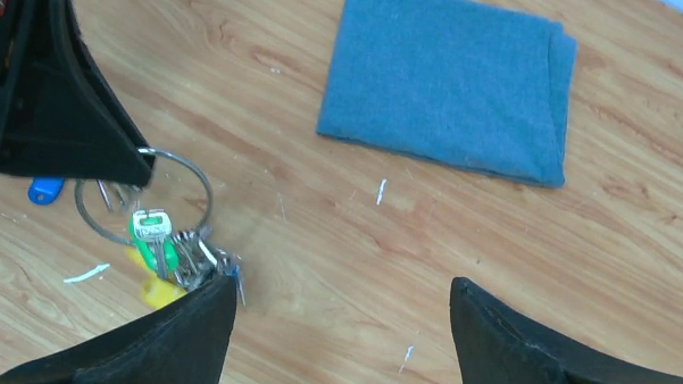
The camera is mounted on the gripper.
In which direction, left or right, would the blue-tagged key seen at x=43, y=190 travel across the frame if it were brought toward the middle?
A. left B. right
B.
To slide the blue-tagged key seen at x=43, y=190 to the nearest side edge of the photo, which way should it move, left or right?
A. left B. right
A.
